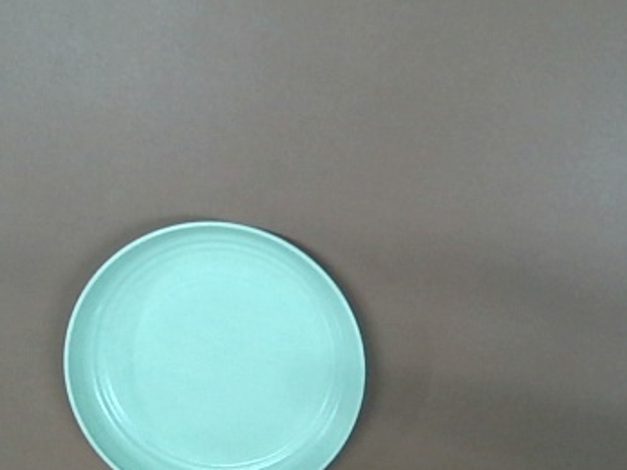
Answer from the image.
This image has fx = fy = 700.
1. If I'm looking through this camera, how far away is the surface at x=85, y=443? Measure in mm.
It's 488 mm away.
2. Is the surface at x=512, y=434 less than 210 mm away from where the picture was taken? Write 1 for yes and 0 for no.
0
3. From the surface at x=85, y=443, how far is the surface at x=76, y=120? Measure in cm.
~22.6 cm
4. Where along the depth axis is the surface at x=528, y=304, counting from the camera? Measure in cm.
Somewhere near 47.5 cm.
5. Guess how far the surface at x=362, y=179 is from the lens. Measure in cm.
About 46.4 cm from the camera.
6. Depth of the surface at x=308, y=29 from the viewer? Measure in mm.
451 mm from the camera.
